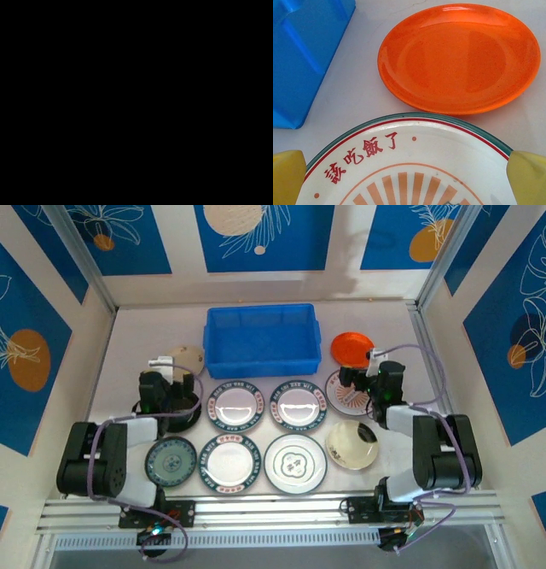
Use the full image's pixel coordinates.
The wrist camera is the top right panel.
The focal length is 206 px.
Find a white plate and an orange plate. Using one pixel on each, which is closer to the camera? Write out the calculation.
White plate: at (409, 172), depth ≈ 14.8 cm
Orange plate: at (459, 57), depth ≈ 20.9 cm
Depths: 14.8 < 20.9
Answer: white plate
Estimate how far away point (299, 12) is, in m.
0.18
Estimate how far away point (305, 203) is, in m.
0.14
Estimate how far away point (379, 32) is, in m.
0.27
